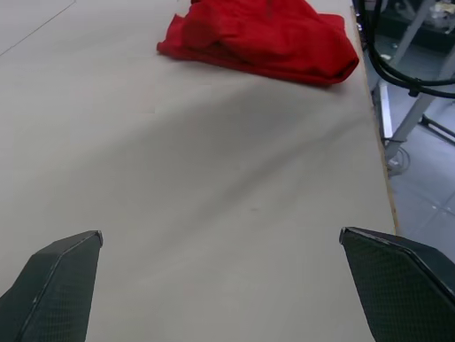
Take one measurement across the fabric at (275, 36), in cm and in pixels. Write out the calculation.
Physical span ≈ 20.5 cm
Edges: (173, 20), (354, 49)
Span in pixels = √((354 − 173)² + (49 − 20)²) = 183 px
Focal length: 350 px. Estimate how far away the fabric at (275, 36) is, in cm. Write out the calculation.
Distance from the camera = focal length × physical span / span in pixels = 350 × 20.5 / 183 = 39.2 cm
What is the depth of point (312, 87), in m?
0.360
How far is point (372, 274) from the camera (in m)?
0.086
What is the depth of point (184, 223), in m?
0.223
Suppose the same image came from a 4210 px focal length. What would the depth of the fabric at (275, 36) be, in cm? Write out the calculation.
Distance from the camera = focal length × physical span / span in pixels = 4210 × 20.5 / 183 = 471.6 cm
